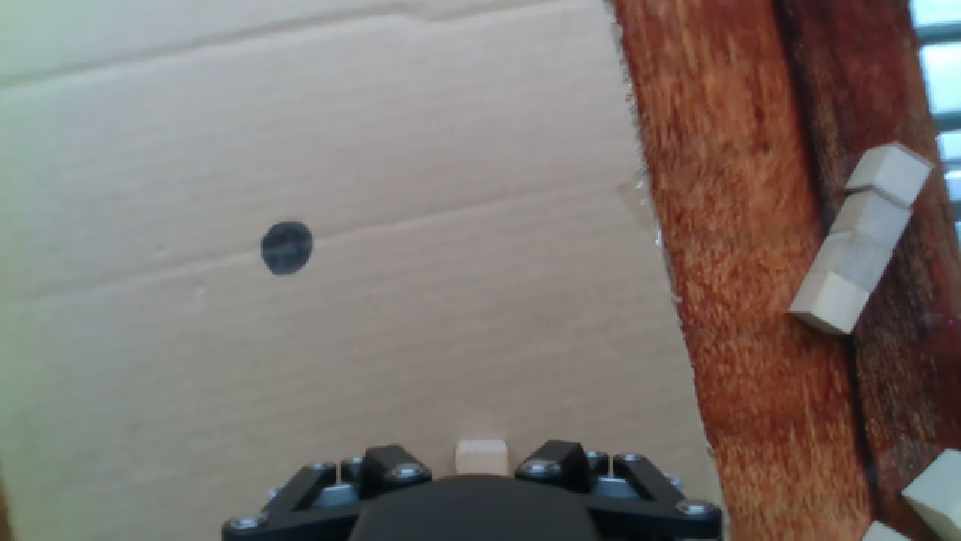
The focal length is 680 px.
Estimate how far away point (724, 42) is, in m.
0.30
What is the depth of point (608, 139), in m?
0.29
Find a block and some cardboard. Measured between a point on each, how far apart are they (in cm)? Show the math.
Block: at (892, 172), depth ≈ 28.3 cm
Cardboard: at (415, 126), depth ≈ 28.7 cm
Gap in the image plane ≈ 20.0 cm
Depth gap = 28.7 - 28.3 = 0.4 cm
Total distance = sqrt(gap in the image plane^2 + depth gap^2) = sqrt(20.0^2 + 0.4^2) = 20.0 cm
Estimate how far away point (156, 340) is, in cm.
28.0
